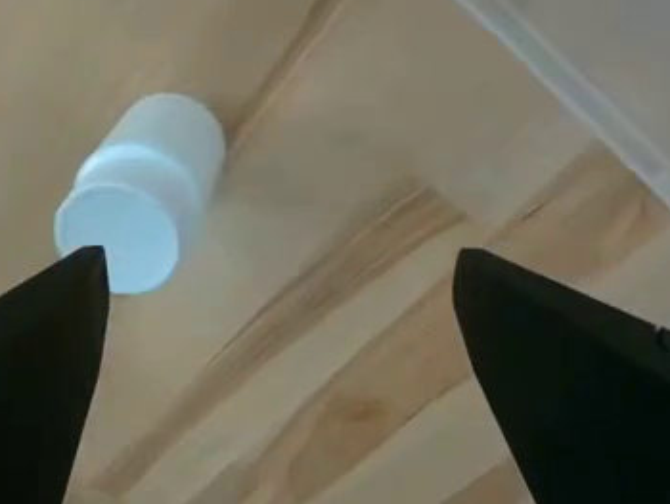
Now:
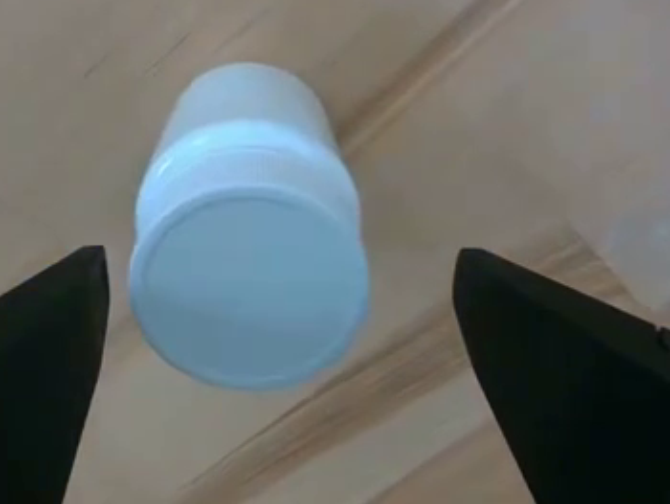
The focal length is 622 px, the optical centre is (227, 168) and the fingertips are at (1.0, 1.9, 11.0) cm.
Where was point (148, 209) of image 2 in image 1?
[75, 188]
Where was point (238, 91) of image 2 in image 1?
[142, 118]
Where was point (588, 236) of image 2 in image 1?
[430, 180]
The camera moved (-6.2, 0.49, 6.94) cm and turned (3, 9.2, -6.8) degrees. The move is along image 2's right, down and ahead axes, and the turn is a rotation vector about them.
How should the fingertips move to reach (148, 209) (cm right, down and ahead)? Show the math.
Same point in image 1: (75, 188)
Lens distortion: small
Corrected for the turn = (75, 188) rotated by (-3, -9.2, 6.8) degrees = (-40, 197)
Parallax in x = -40 - 148 = -188 px
Pixels from centre = -40 - 227 = -267 px
Depth = (focal length × move right - pixels from centre × move ahead) / parallax = (622 × (-6.2) - (-267) × 6.94) / (-188) = (-3856.4 - (-1852.98)) / (-188) = -2003.42 / (-188) = 10.7 cm
Right of the camera = (x - centre x) × depth / focal length = (148 - 227) × 10.7 / 622 = -1.4 cm
Down from the camera = (y - centre y) × depth / focal length = (209 - 168) × 10.7 / 622 = 0.7 cm
Offset = (right, down, depth) - fingertips = (-1.4, 0.7, 10.7) - (1.0, 1.9, 11.0) = (-2.4, -1.2, -0.3) cm
Would closing now pinch that exact spot? maybe
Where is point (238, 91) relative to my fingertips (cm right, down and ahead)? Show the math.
Same point in image 1: (142, 118)
Lens distortion: small
Corrected for the turn = (142, 118) rotated by (-3, -9.2, 6.8) degrees = (43, 133)
Parallax in x = 43 - 238 = -195 px
Pixels from centre = 43 - 227 = -184 px
Depth = (focal length × move right - pixels from centre × move ahead) / parallax = (622 × (-6.2) - (-184) × 6.94) / (-195) = (-3856.4 - (-1276.96)) / (-195) = -2579.44 / (-195) = 13.2 cm
Right of the camera = (x - centre x) × depth / focal length = (238 - 227) × 13.2 / 622 = 0.2 cm
Down from the camera = (y - centre y) × depth / focal length = (91 - 168) × 13.2 / 622 = -1.6 cm
Offset = (right, down, depth) - fingertips = (0.2, -1.6, 13.2) - (1.0, 1.9, 11.0) = (-0.8, -3.5, 2.2) cm
Would closing now pinch that exact spot? no
